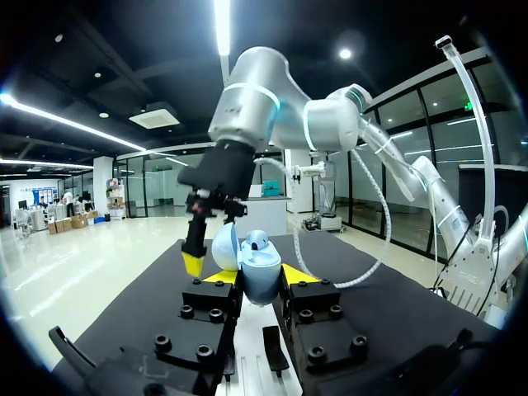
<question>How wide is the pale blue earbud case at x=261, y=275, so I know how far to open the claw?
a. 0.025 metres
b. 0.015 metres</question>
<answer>a. 0.025 metres</answer>
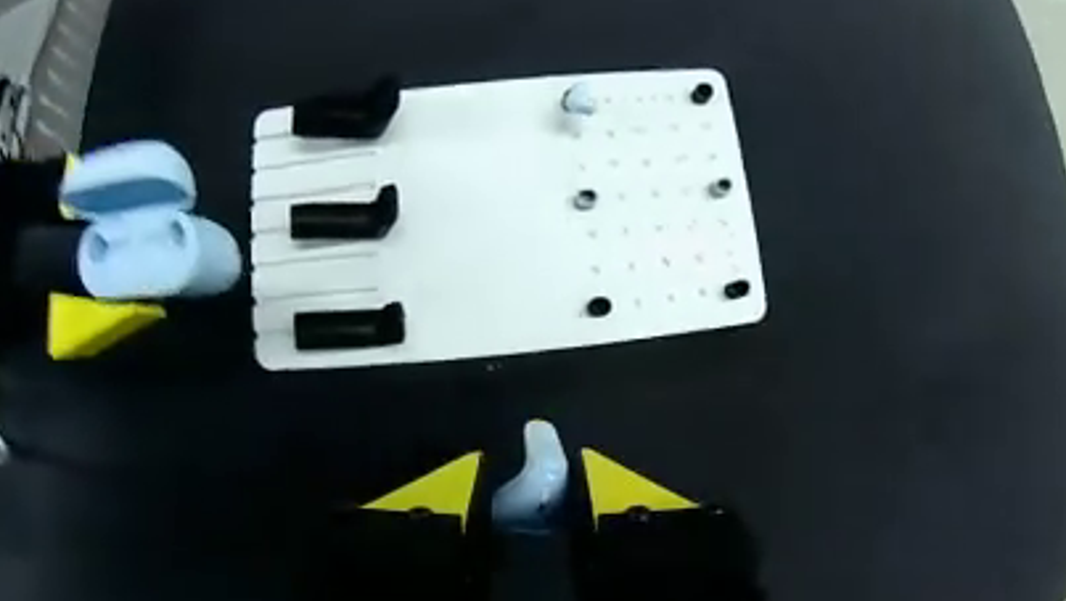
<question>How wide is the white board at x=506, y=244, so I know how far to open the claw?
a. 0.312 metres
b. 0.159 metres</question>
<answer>b. 0.159 metres</answer>
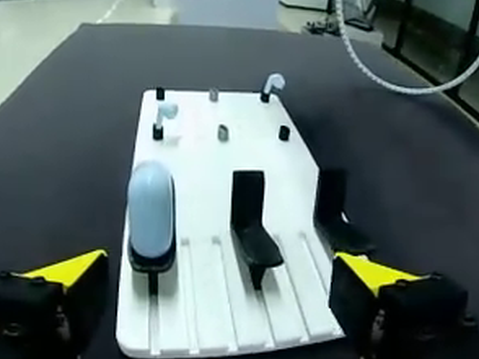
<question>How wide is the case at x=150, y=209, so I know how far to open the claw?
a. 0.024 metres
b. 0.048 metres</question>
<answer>a. 0.024 metres</answer>
